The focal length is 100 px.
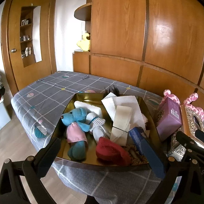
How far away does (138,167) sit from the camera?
0.16m

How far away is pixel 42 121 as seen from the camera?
0.996 feet

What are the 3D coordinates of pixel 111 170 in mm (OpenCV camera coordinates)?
(20, 150, 174)

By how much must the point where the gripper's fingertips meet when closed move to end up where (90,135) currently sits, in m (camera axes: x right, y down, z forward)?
(-0.031, 0.053, 0.142)

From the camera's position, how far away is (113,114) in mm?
260

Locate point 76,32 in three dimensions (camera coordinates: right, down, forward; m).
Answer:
(-0.362, -1.030, 1.106)

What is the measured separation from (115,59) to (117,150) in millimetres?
552

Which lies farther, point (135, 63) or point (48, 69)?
point (48, 69)

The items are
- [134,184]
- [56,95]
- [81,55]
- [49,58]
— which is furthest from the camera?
[49,58]

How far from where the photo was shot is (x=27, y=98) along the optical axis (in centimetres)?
42.6

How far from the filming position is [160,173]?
0.05m

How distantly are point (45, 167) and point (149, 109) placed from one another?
0.41m

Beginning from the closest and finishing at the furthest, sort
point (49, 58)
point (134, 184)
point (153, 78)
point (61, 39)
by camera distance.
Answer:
1. point (134, 184)
2. point (153, 78)
3. point (61, 39)
4. point (49, 58)

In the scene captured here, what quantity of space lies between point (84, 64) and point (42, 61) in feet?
4.14

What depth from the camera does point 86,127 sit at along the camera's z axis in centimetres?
23.4

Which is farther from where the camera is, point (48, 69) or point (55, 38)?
point (48, 69)

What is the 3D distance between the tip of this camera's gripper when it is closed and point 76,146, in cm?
11.4

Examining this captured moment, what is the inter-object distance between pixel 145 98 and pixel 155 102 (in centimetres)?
5.5

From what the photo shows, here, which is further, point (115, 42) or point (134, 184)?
point (115, 42)

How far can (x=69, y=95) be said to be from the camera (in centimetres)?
45.7

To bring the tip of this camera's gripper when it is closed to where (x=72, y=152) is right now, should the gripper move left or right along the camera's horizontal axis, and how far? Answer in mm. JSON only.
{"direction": "left", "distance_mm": 66}

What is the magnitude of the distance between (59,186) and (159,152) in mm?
866

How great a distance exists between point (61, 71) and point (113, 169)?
86.0 centimetres

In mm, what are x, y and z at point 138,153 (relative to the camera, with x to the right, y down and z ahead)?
(91, 124, 198)

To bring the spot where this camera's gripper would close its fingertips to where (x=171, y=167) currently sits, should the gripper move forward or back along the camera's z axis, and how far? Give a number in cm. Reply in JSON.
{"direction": "back", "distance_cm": 8.0}

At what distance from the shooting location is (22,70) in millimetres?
1115

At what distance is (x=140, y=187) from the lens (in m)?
0.14
